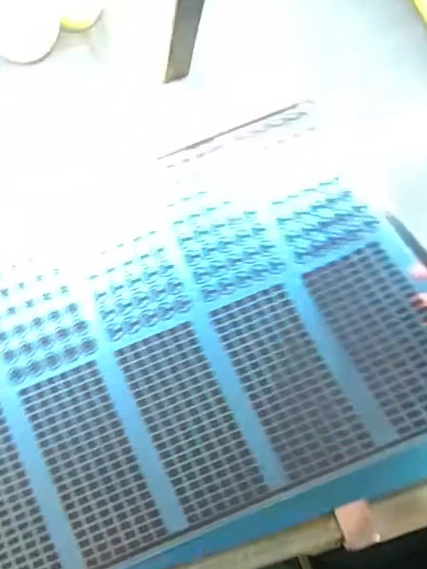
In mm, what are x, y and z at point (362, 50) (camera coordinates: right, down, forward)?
(149, -245, 664)

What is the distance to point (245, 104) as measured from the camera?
0.62 meters

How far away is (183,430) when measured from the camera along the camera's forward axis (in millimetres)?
450

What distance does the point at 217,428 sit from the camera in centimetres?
45.8

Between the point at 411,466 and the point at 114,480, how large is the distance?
0.856ft

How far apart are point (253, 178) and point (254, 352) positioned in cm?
18.4

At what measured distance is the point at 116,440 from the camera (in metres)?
0.43

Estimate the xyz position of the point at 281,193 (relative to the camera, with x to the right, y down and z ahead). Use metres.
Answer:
(0.059, -0.083, 0.560)

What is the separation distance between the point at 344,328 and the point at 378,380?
2.21 inches

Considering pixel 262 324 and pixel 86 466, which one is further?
pixel 262 324

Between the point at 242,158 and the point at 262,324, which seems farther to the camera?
the point at 242,158

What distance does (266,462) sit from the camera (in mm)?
451

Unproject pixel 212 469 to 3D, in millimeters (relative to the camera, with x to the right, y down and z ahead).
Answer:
(-2, 172, 442)

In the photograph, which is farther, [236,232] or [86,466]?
[236,232]

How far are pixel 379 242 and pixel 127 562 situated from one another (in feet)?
1.27

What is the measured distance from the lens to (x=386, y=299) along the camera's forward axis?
0.52m

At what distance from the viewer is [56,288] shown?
1.545ft

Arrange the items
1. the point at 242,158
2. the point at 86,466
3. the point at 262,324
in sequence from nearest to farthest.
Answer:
the point at 86,466
the point at 262,324
the point at 242,158

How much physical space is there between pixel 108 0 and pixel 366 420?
503mm

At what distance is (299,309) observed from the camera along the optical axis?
51.4cm

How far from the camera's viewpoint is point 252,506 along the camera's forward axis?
439 mm

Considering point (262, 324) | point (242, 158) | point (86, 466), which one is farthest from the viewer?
point (242, 158)

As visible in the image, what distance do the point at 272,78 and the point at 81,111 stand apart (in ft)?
0.72
